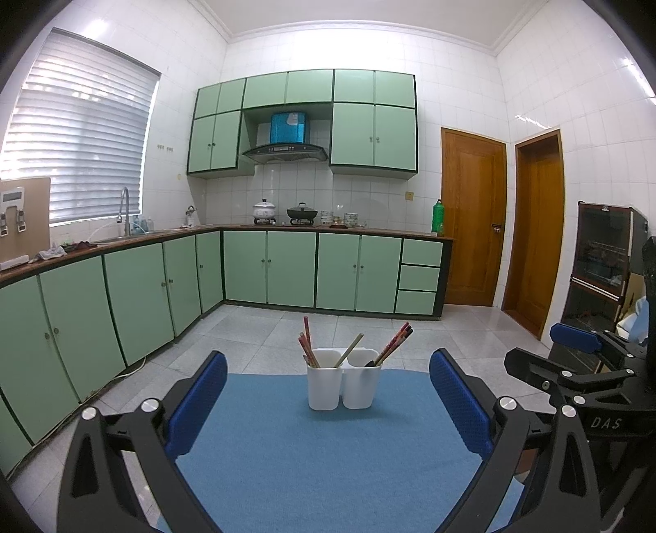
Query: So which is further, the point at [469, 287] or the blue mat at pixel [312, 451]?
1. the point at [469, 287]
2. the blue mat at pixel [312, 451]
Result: 1. the point at [469, 287]
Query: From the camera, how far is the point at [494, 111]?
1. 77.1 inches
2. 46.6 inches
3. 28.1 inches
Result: 1. 77.1 inches
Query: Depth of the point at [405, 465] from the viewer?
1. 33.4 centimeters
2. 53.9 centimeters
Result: 1. 33.4 centimeters
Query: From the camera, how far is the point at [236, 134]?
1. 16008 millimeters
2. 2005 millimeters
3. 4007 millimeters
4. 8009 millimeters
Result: 2. 2005 millimeters
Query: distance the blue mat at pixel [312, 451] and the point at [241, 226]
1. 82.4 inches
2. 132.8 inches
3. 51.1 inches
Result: 1. 82.4 inches
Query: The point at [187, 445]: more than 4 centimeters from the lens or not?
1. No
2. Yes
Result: 2. Yes
